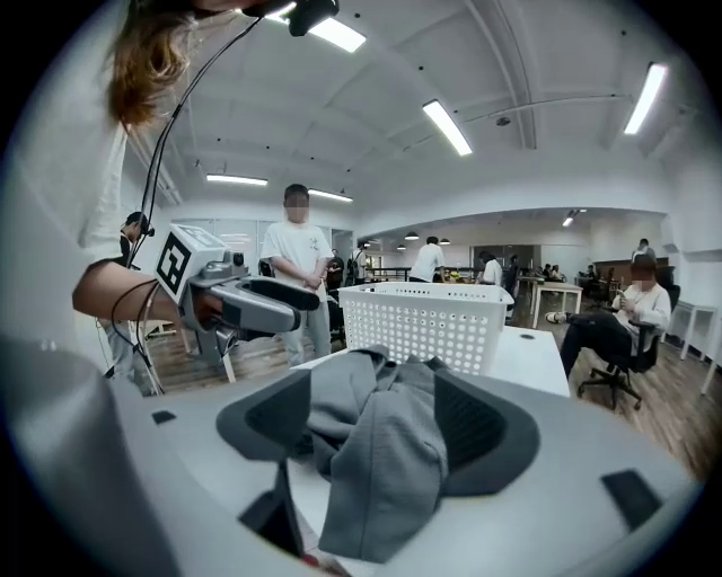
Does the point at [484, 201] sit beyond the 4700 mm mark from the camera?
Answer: no
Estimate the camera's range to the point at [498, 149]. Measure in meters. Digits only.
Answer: 2.446
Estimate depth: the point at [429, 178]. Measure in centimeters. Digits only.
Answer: 376.9
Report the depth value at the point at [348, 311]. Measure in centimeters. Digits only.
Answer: 38.9
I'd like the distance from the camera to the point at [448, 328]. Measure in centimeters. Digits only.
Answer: 26.3
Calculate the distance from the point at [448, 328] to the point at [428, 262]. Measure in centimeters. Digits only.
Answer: 234.3
